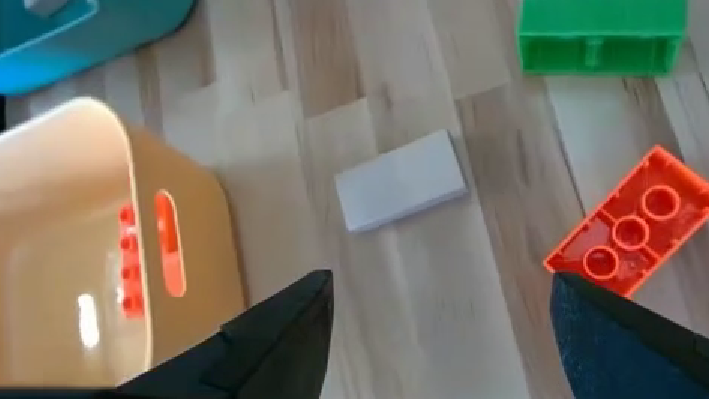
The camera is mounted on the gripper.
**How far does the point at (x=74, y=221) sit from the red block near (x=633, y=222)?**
Around 0.320 meters

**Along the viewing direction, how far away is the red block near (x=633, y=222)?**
Around 0.177 meters

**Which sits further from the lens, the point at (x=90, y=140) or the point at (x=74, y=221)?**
The point at (x=74, y=221)

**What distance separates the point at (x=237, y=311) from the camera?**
Around 0.254 meters

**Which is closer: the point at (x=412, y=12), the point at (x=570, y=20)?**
The point at (x=570, y=20)

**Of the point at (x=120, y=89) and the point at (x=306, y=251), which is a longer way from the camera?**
The point at (x=120, y=89)

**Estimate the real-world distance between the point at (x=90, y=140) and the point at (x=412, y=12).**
Around 0.175 meters

